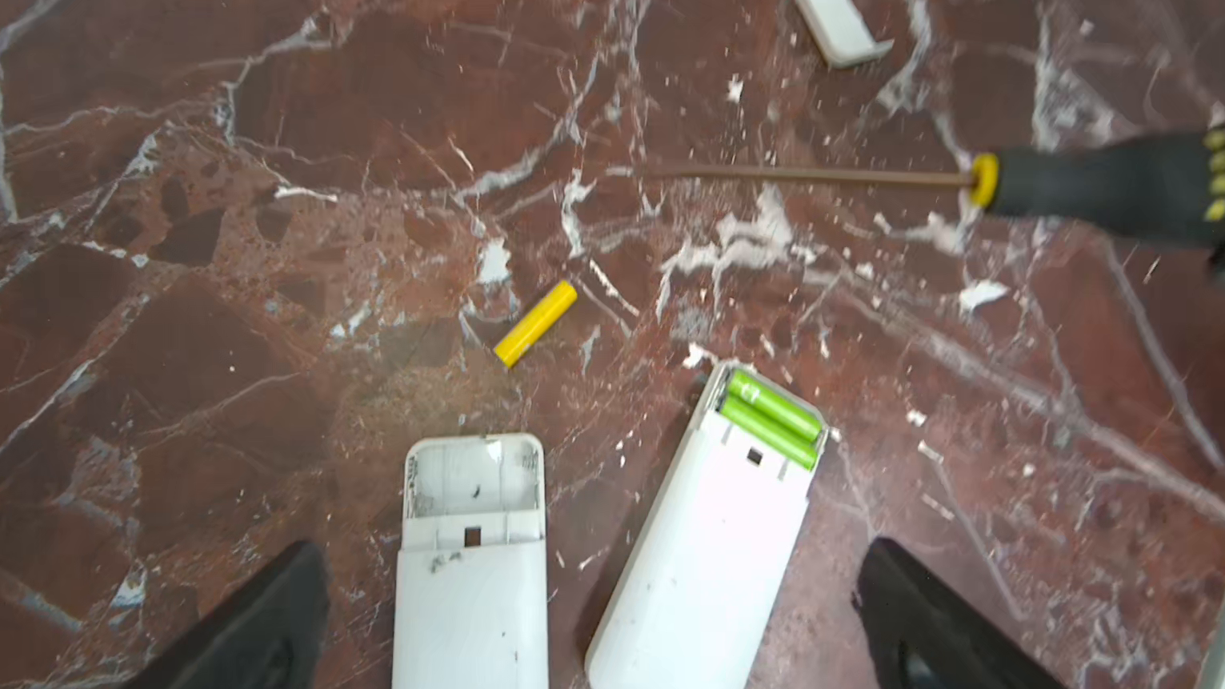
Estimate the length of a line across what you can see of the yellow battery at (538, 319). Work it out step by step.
Real span ≈ 4.2 cm
Edges: (500, 359), (571, 286)
Span in the image = √((571 − 500)² + (359 − 286)²) = 102 px
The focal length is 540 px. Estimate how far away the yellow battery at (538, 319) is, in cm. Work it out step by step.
Depth = focal length × real span / span in the image = 540 × 4.2 / 102 = 22.2 cm
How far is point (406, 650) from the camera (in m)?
0.185
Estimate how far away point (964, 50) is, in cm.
32.1
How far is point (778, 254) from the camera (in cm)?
26.6
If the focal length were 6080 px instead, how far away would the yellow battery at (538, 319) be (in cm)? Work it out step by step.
Depth = focal length × real span / span in the image = 6080 × 4.2 / 102 = 250.4 cm
